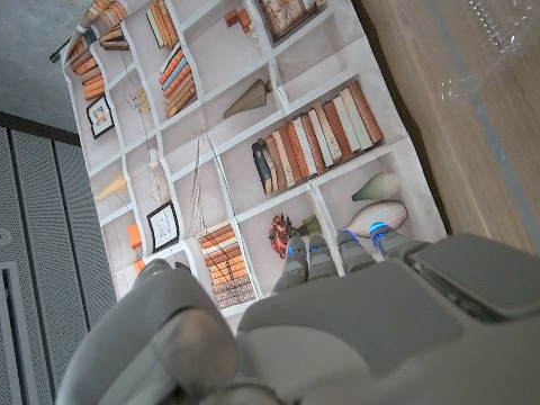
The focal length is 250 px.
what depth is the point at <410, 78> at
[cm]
around 43.1 cm

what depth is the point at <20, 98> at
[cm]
around 115.7 cm

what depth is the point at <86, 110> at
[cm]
around 79.6 cm

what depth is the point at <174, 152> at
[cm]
around 66.6 cm

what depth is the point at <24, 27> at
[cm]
around 91.0 cm

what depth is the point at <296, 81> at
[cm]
around 56.4 cm

